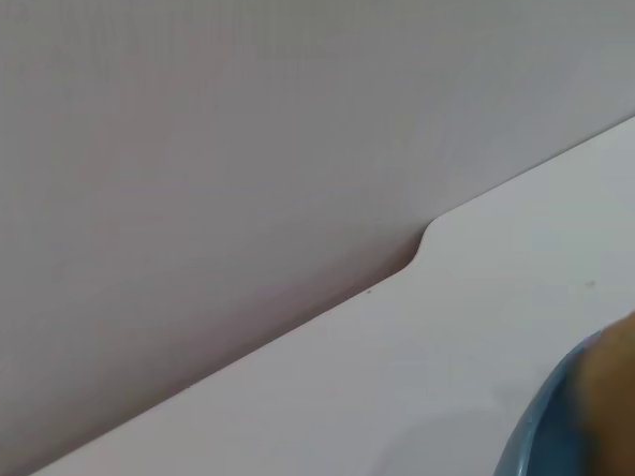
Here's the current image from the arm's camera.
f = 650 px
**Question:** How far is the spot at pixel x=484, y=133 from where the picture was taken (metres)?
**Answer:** 0.419 m.

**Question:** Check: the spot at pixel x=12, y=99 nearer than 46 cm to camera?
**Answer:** Yep.

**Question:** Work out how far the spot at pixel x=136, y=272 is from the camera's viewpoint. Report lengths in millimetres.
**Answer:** 301 mm.

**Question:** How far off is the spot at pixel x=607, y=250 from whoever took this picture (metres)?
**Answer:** 0.432 m.

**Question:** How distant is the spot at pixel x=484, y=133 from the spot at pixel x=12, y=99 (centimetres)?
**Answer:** 29.0 cm.

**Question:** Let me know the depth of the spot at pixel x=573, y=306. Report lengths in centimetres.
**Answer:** 39.5 cm.

